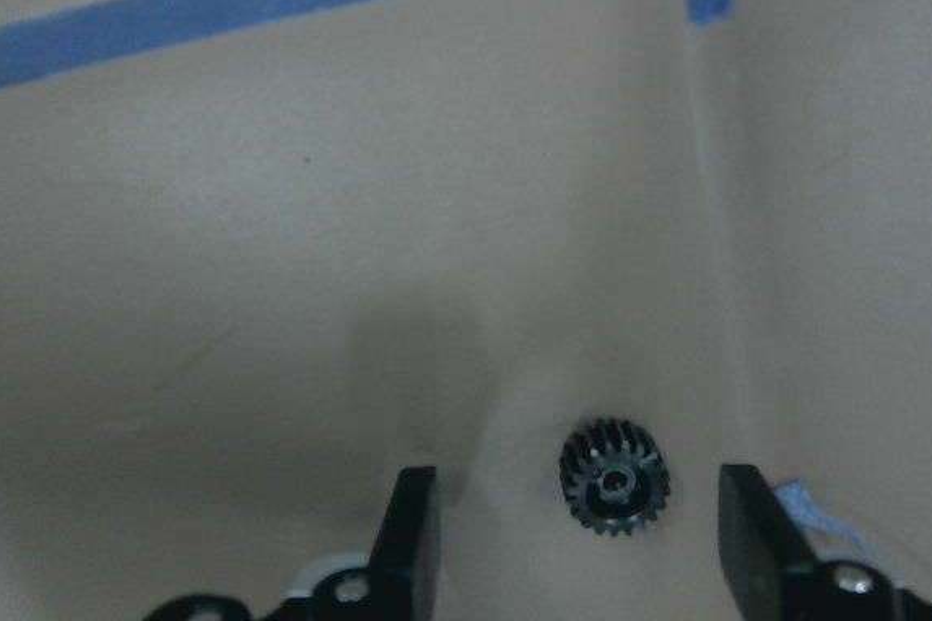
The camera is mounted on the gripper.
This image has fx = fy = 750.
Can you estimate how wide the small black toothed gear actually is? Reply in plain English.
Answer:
Somewhere near 21 mm.
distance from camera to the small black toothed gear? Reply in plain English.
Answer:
Estimated at 156 mm.
